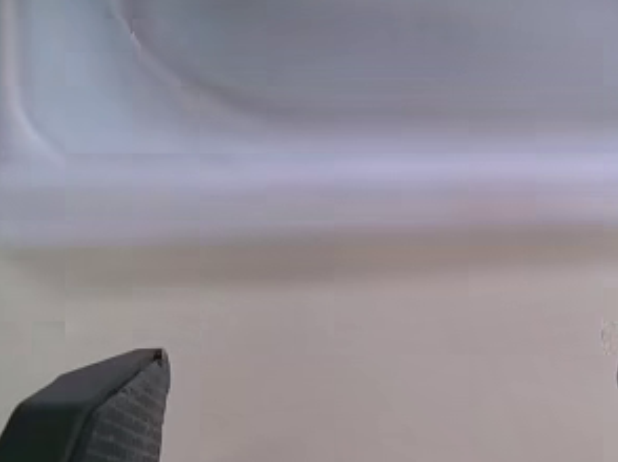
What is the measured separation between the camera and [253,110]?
174 millimetres

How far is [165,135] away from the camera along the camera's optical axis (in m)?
0.17

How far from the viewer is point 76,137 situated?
0.16 m

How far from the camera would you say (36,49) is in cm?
16.6

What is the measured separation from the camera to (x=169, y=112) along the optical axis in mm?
168

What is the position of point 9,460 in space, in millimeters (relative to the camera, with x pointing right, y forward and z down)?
(-25, 68, 19)

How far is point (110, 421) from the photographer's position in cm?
7.7

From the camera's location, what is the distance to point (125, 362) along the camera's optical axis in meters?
0.09

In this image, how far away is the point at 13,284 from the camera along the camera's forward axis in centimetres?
14.2

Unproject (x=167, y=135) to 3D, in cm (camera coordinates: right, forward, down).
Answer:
(-2.8, 16.6, -1.8)

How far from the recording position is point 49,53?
166 mm

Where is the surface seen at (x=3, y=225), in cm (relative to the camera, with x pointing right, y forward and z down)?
(-5.4, 14.7, -0.1)
